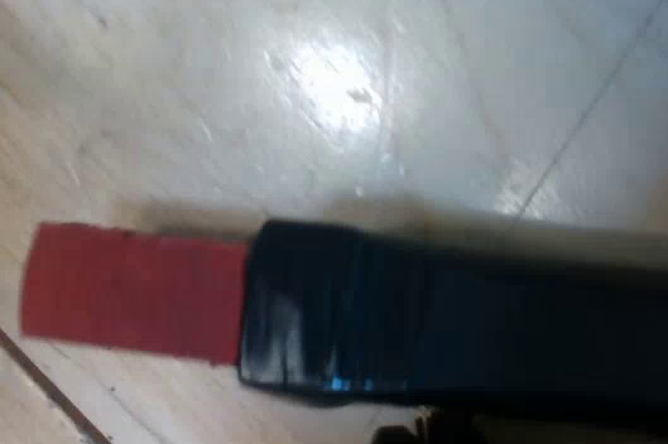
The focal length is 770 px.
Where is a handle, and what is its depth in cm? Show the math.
Position in the image: (506, 328)
Opposite edges: (507, 414), (521, 256)
Size in pixels = √((521 - 507)² + (414 - 256)²) = 159 px
Actual size ≈ 2.1 cm
Distance from the camera = focal length · actual size / size in pixels = 770 · 2.1 / 159 = 10.2 cm
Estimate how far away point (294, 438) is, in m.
0.142
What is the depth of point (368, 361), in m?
0.103
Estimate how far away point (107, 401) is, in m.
0.160
